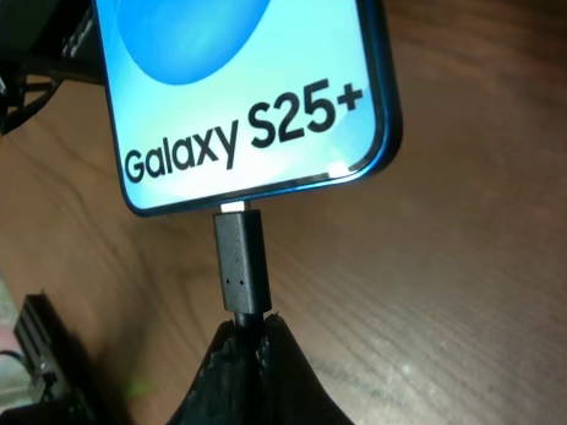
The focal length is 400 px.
The scene depth at the surface at (14, 55) is 11.2 cm.
The surface at (104, 180) appears at a camera distance of 45.9 cm.
The camera sees the surface at (494, 375) at a depth of 21.7 cm.
The distance from the camera to the surface at (339, 87) comes out to 7.1 cm.
Seen from the camera, the surface at (61, 327) lies at a depth of 46.6 cm.
Ranking the surface at (430, 12) and the surface at (295, 59) by depth, the farther comes out as the surface at (430, 12).
A straight line from the surface at (61, 327) to the surface at (339, 87) would be 51.4 cm long.
